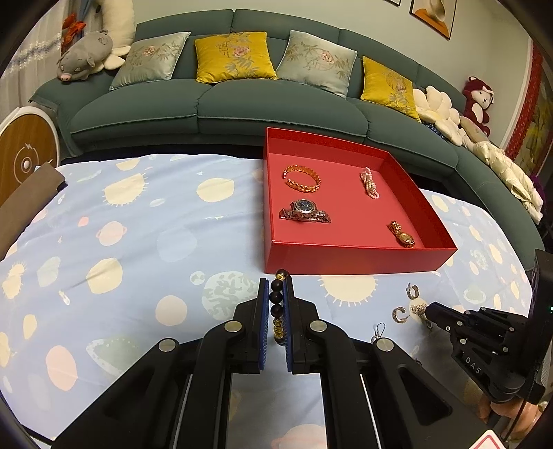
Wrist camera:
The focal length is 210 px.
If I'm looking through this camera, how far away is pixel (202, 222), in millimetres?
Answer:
229 millimetres
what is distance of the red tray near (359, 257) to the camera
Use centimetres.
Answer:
18.9 centimetres
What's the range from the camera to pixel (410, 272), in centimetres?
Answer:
22.9 centimetres
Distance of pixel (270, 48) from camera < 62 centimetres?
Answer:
no
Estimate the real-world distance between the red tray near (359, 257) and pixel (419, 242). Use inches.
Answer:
6.2 inches
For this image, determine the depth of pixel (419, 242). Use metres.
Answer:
0.270 metres
